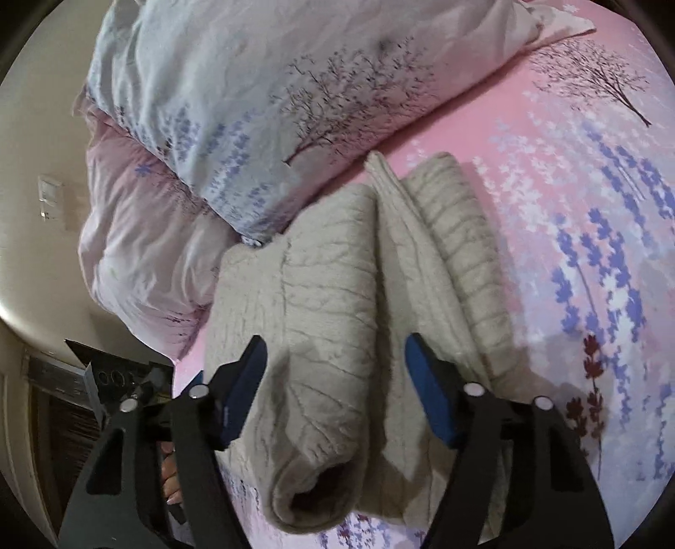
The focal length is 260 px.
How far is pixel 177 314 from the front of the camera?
39.9 cm

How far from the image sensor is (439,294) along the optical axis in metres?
0.111

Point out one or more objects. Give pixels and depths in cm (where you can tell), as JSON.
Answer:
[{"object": "pink floral bedsheet", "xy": [591, 220]}, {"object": "beige ribbed knit garment", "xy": [338, 321], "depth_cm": 12.1}]

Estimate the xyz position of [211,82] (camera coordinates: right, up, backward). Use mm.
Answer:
(-96, 150, -142)

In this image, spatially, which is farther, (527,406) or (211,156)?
(211,156)

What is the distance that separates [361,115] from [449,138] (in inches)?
2.57

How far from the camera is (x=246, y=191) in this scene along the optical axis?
235 millimetres

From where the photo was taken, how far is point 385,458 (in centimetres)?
10.2

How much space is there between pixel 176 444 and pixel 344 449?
0.069 meters

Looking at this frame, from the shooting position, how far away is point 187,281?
341mm

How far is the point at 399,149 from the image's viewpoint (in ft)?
0.622

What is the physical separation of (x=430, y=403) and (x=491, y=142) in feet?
0.503

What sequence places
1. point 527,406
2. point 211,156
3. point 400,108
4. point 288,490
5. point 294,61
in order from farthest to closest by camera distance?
point 211,156 → point 400,108 → point 294,61 → point 288,490 → point 527,406

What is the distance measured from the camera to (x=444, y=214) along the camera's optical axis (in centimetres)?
12.4

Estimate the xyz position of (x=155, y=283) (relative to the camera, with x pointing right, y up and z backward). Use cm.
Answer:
(-27.9, -1.0, -32.9)

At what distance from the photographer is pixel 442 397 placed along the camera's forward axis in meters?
0.072

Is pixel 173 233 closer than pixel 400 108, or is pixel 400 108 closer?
pixel 400 108

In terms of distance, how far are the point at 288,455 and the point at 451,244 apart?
0.126 m
